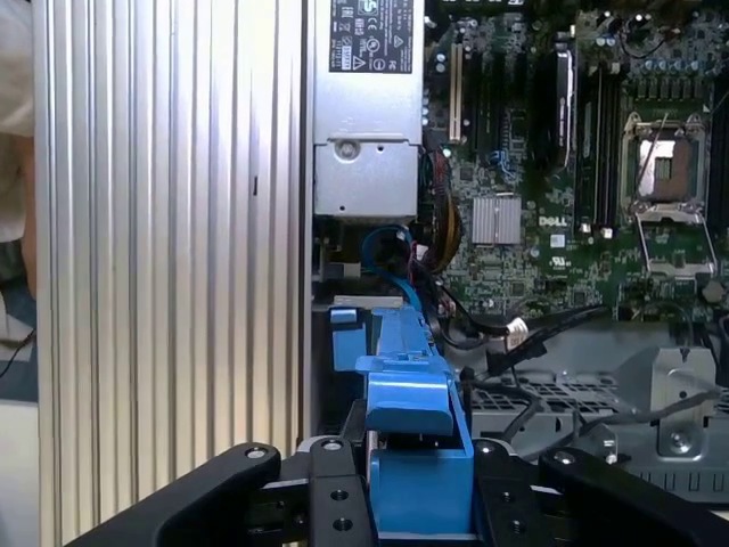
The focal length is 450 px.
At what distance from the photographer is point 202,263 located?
0.44 metres

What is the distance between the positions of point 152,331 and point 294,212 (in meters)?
0.18

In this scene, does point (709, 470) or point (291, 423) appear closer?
point (709, 470)

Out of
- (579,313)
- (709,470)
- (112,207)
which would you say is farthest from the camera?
(112,207)

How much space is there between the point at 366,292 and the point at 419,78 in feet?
0.50

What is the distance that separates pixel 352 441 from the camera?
0.12 meters

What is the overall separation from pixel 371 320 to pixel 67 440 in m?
0.37

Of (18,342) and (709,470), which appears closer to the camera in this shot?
(709,470)

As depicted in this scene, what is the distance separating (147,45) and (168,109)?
65mm

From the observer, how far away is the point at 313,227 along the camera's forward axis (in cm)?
27.9

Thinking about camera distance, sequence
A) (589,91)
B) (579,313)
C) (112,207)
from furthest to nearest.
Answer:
(112,207), (589,91), (579,313)

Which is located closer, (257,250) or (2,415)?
(257,250)

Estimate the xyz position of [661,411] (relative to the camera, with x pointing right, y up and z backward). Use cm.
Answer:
(20.3, -9.2, -30.5)

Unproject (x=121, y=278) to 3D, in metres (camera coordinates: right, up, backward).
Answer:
(-0.241, 0.000, -0.443)

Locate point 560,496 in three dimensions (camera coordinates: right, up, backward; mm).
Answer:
(47, -52, -107)

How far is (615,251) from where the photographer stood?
417mm

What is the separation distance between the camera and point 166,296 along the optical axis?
44.3 cm

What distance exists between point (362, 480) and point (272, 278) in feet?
1.19

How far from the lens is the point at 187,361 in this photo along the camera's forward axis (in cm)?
44.7

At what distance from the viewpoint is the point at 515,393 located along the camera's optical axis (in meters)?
0.39

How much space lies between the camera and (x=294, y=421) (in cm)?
45.4

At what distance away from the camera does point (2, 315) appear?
726 mm

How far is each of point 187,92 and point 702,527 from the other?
1.571ft
